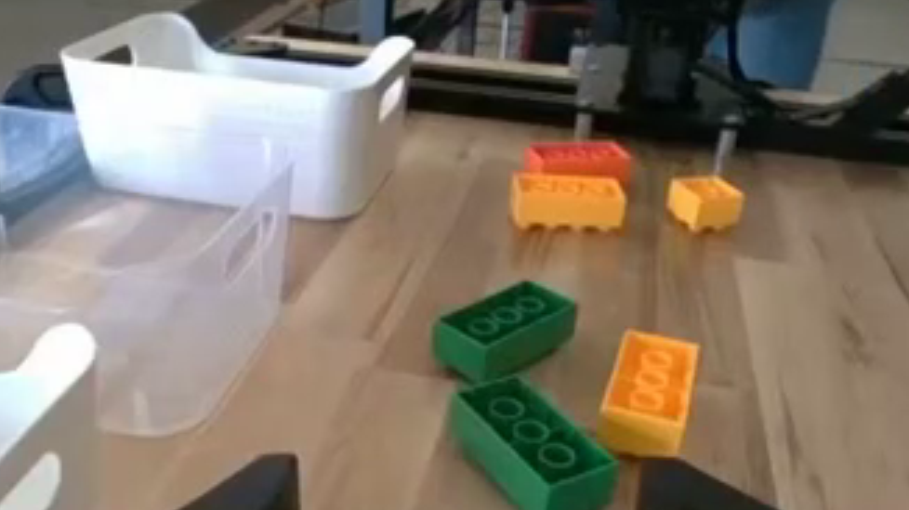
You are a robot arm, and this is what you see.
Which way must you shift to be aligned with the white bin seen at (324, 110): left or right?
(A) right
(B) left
(B) left
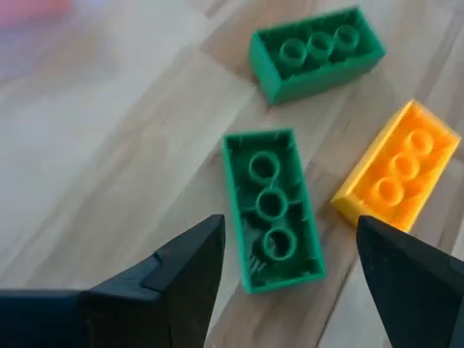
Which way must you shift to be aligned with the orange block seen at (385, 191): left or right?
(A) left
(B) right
(B) right
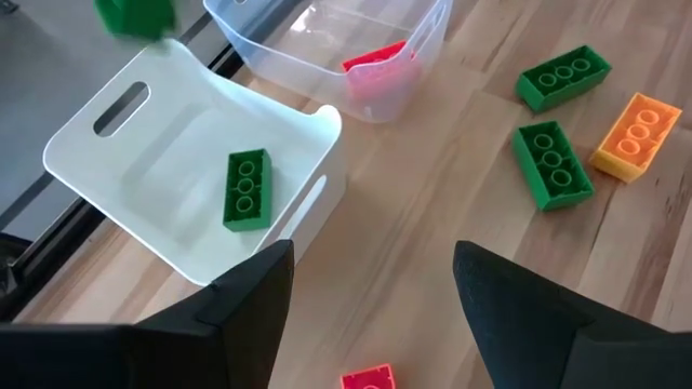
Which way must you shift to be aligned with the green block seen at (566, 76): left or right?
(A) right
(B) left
(A) right
